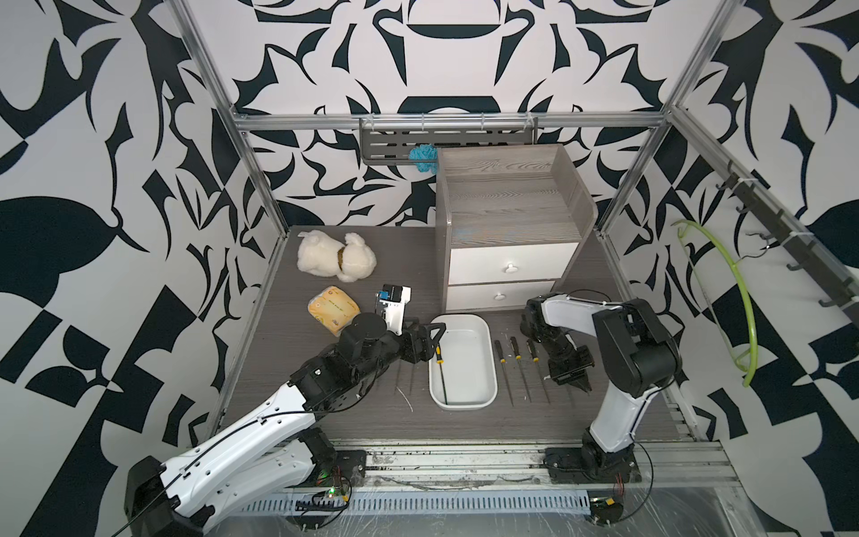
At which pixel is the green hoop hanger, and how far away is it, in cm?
(684, 224), 85.5 cm
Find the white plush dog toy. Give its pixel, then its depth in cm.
(319, 254), 99.9 cm
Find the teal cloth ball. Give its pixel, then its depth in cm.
(425, 157), 92.1 cm
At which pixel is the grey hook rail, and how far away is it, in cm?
(790, 231), 60.2 cm
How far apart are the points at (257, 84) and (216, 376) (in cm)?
77.1
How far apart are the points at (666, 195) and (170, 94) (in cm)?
126.6
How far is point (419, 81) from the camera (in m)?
0.882
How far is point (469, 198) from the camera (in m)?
0.852
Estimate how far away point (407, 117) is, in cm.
94.9
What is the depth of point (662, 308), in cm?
97.1
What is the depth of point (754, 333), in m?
0.650
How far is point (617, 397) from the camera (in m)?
0.567
